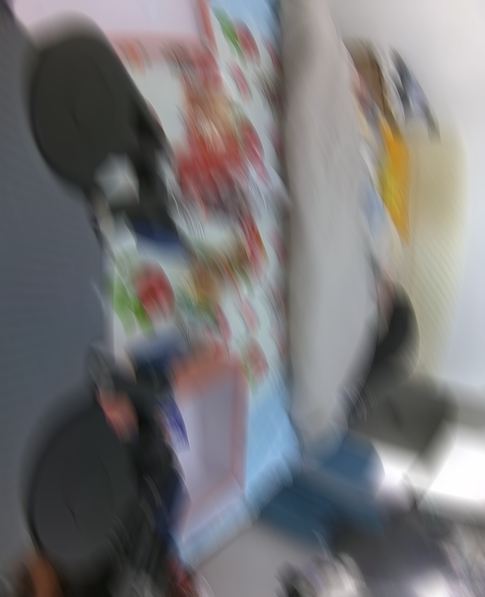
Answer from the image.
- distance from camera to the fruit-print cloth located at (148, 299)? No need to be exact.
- 0.41 m, roughly.
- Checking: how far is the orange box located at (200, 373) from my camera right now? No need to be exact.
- Somewhere near 0.40 m.
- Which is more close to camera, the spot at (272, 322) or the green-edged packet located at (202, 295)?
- That's the green-edged packet located at (202, 295).
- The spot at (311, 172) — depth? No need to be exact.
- Roughly 0.59 m from the viewpoint.
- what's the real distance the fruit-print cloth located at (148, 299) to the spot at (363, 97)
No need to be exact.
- roughly 1.15 m
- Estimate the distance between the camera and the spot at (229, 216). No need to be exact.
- I'd say 0.50 m.
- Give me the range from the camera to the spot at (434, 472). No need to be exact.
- About 1.38 m.
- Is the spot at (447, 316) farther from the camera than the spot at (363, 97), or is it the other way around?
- The spot at (447, 316), it's more distant.
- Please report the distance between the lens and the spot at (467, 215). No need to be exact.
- About 1.41 m.
